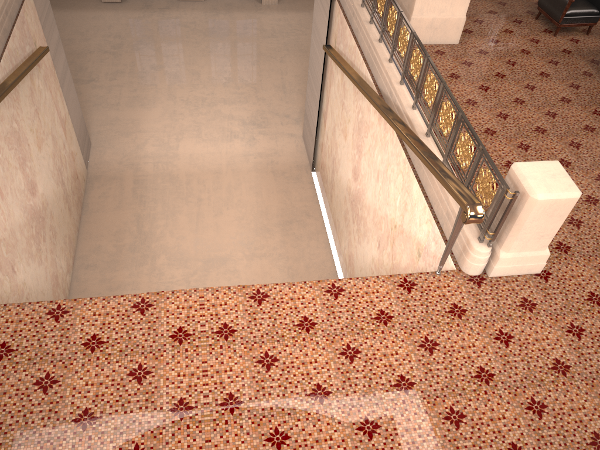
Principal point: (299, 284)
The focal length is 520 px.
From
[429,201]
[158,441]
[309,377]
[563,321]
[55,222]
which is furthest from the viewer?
[55,222]

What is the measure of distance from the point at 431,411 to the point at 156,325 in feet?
6.31

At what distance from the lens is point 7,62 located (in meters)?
5.69

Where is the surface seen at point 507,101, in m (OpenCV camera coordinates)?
(2.30, -2.03, 5.71)

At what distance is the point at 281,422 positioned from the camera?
3.18 meters

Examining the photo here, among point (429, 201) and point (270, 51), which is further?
point (270, 51)

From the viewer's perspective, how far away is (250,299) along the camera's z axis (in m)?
3.75

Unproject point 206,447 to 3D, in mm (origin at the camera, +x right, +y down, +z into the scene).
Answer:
(-552, 967, 3051)

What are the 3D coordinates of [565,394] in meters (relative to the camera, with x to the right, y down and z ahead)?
(1.77, 0.74, 3.45)

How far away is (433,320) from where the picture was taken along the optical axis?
3755mm

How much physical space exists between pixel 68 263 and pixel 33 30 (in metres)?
3.06

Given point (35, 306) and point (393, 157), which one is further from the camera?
point (393, 157)

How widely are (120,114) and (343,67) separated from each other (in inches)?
222

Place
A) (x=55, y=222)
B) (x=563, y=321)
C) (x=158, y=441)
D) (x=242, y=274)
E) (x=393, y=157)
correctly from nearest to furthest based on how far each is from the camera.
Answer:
(x=158, y=441) → (x=563, y=321) → (x=393, y=157) → (x=55, y=222) → (x=242, y=274)

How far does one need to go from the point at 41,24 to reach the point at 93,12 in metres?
6.53

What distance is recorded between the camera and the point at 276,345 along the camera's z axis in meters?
3.52

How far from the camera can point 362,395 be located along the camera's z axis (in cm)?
334

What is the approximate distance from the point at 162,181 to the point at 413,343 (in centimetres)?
656

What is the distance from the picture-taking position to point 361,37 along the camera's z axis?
617 centimetres

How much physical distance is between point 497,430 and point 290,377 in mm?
1352

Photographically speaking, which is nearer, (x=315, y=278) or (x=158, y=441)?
(x=158, y=441)

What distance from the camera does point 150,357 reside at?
3.40 m

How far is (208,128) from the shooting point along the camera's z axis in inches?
393
